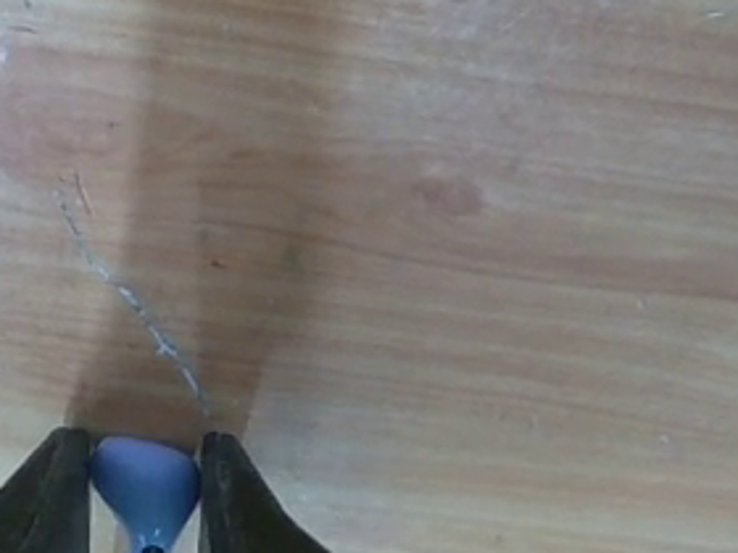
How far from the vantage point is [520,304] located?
0.141 m

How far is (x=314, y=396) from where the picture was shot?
0.145 m

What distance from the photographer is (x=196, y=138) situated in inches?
4.91

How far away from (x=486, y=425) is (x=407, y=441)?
0.45 inches

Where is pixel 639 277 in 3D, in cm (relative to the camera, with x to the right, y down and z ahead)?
(3.4, 0.0, 14.1)

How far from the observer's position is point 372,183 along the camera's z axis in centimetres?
13.0

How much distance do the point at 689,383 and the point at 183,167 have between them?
76 millimetres

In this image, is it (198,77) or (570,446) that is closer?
(198,77)

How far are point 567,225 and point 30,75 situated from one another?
2.73 inches

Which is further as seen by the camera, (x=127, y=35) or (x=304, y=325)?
(x=304, y=325)

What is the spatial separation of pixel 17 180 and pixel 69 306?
1.9 cm

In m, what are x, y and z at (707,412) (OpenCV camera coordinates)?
(0.047, 0.019, 0.153)

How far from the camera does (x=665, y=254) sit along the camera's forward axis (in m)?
0.140

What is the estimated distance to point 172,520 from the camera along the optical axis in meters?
0.142

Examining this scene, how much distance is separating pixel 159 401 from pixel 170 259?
0.076 ft

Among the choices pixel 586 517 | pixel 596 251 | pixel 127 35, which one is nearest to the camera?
pixel 127 35

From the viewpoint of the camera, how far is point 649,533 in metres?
0.164

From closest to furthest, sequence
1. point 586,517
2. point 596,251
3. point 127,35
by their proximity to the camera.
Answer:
point 127,35, point 596,251, point 586,517

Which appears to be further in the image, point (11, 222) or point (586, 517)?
point (586, 517)

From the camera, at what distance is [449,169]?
0.428 feet

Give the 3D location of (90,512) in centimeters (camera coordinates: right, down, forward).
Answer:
(-4.2, 3.6, 15.1)

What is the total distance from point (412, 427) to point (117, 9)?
0.234 feet

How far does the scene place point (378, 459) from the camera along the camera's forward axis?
5.98 inches
